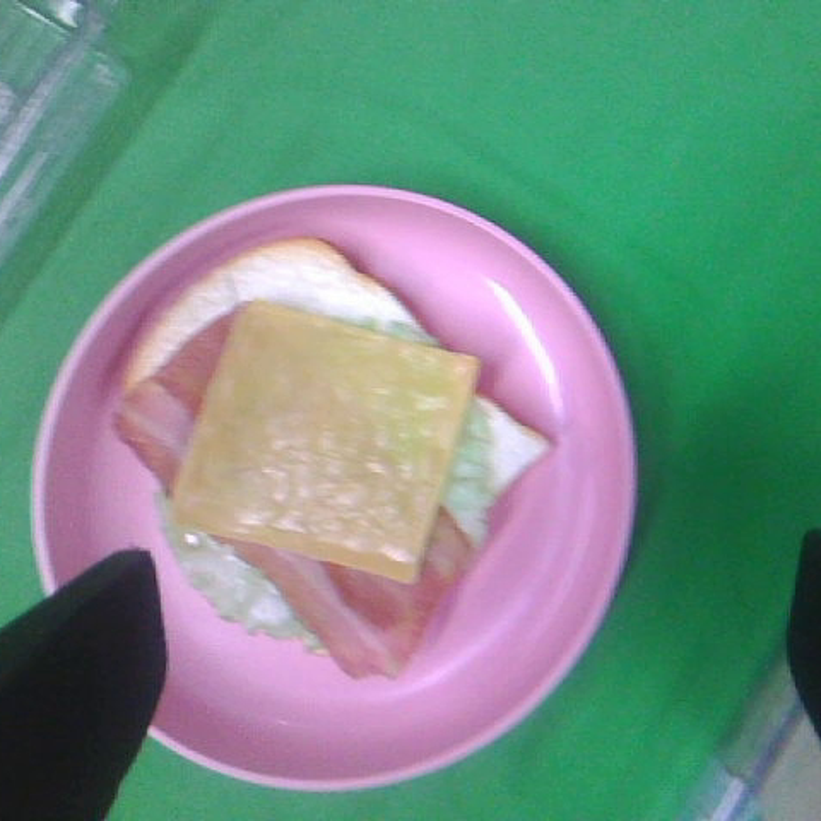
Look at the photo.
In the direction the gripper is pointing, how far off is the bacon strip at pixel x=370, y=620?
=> Roughly 14.4 cm
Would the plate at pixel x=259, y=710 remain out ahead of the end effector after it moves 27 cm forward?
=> No
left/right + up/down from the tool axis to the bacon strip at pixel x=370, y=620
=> 3.0 cm left and 10.9 cm down
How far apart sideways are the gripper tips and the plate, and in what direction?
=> 7.2 cm left
